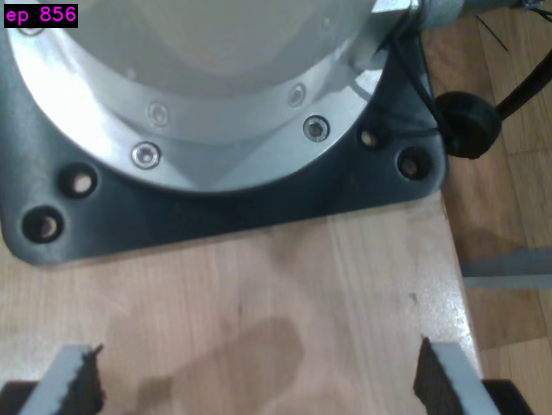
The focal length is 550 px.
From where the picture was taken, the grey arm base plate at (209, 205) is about 16.7 cm away.
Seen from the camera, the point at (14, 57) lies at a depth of 16.9 cm.
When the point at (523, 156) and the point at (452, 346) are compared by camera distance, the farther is the point at (523, 156).
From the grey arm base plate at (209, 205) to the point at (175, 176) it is 1.4 cm.
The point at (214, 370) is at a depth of 18.2 cm.
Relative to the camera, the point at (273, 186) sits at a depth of 17.0 cm.
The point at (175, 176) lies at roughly 16.3 cm from the camera.
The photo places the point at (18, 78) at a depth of 17.3 cm.
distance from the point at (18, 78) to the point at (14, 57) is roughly 0.7 cm
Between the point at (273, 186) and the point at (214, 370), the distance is 6.4 cm.
